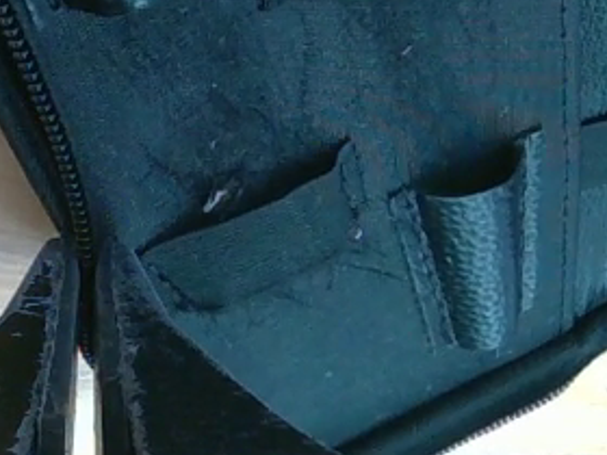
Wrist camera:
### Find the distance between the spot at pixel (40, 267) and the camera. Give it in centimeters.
12.3 centimeters.

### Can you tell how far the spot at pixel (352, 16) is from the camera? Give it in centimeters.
15.2 centimeters.

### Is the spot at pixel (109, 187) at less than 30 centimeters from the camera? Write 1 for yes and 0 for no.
1

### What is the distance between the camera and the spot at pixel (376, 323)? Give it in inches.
7.9 inches.

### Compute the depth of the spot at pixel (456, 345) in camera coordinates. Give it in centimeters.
21.7 centimeters.

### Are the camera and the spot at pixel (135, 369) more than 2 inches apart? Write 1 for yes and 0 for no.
1

